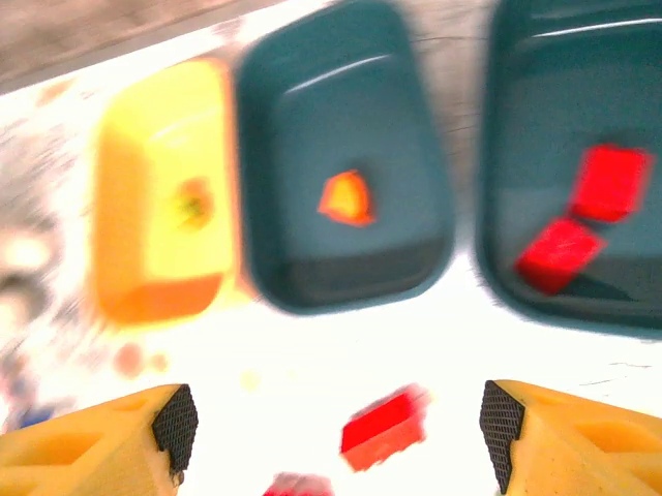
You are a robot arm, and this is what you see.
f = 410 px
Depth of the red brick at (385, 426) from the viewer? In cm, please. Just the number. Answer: 28.3
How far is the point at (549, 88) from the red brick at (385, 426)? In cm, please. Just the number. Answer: 28.1
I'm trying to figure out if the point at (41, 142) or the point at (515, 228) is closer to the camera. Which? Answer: point at (515, 228)
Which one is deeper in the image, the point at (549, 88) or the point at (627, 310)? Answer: point at (549, 88)
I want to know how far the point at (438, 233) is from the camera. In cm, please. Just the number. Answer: 31.9
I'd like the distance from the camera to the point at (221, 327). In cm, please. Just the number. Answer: 38.3
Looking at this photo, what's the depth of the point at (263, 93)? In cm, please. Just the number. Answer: 37.4
